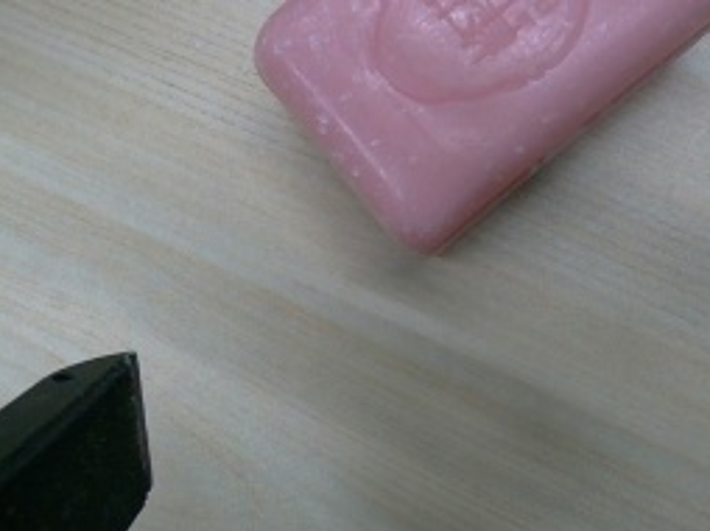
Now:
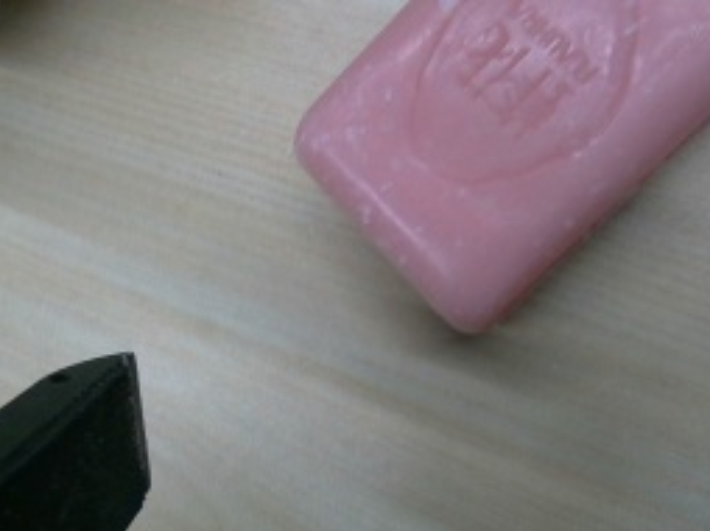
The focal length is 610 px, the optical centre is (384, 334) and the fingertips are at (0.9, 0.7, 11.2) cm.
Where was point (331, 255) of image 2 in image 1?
[280, 178]
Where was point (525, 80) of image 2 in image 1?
[490, 7]
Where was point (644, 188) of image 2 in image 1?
[587, 135]
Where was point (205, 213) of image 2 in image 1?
[150, 124]
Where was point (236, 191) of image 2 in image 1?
[186, 104]
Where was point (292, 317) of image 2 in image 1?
[234, 236]
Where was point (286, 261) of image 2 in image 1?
[233, 180]
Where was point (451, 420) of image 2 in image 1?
[388, 349]
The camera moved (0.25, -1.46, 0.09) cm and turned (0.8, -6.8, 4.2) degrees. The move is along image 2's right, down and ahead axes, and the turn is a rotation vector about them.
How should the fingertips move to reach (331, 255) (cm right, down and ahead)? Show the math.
In image 1: (280, 178)
Lens distortion: small
Without the rotation = (280, 178) rotated by (-0.8, 6.8, -4.2) degrees = (343, 194)
Parallax in y = 194 − 255 = -61 px
Pixels from centre = 194 − 334 = -140 px
Depth = (focal length × move down − pixels from centre × move ahead) / parallax = (610 × (-1.46) − (-140) × 0.09) / (-61) = (-890.6 − (-12.6)) / (-61) = -878 / (-61) = 14.4 cm
Right of the camera = (x − centre x) × depth / focal length = (331 − 384) × 14.4 / 610 = -1.3 cm
Down from the camera = (y − centre y) × depth / focal length = (255 − 334) × 14.4 / 610 = -1.9 cm
Offset = (right, down, depth) − fingertips = (-1.3, -1.9, 14.4) − (0.9, 0.7, 11.2) = (-2.2, -2.6, 3.2) cm
Is that point where the fingertips would close? no
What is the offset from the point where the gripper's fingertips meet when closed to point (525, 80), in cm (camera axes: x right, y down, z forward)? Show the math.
In image 1: (490, 7)
Lens distortion: small
Without the rotation = (490, 7) rotated by (-0.8, 6.8, -4.2) degrees = (541, 0)
Parallax in y = 0 − 80 = -80 px
Pixels from centre = 0 − 334 = -334 px
Depth = (focal length × move down − pixels from centre × move ahead) / parallax = (610 × (-1.46) − (-334) × 0.09) / (-80) = (-890.6 − (-30.06)) / (-80) = -860.54 / (-80) = 10.8 cm
Right of the camera = (x − centre x) × depth / focal length = (525 − 384) × 10.8 / 610 = 2.5 cm
Down from the camera = (y − centre y) × depth / focal length = (80 − 334) × 10.8 / 610 = -4.5 cm
Offset = (right, down, depth) − fingertips = (2.5, -4.5, 10.8) − (0.9, 0.7, 11.2) = (1.6, -5.2, -0.4) cm
Is that point where the fingertips would close? no
